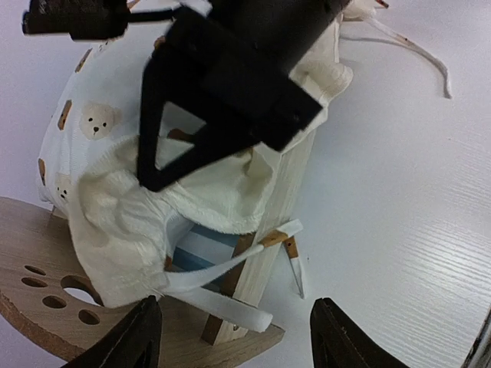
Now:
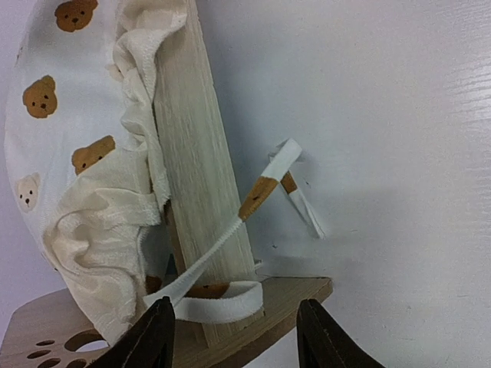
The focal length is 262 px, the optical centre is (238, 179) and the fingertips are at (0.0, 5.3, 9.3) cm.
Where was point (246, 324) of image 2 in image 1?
[235, 337]
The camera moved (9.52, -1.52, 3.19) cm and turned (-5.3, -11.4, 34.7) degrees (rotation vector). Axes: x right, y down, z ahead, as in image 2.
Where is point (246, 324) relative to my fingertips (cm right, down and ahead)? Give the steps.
In image 1: (235, 337)
Lens distortion: too large to triangulate
Depth by eye ≈ 14.8 cm
Right of the camera ≈ 0.5 cm
Down from the camera ≈ 9.2 cm
Offset = (right, down, depth) - fingertips = (0.5, 9.2, 14.8) - (0.0, 5.3, 9.3) = (0.5, 3.9, 5.5) cm
Between the fingers? no
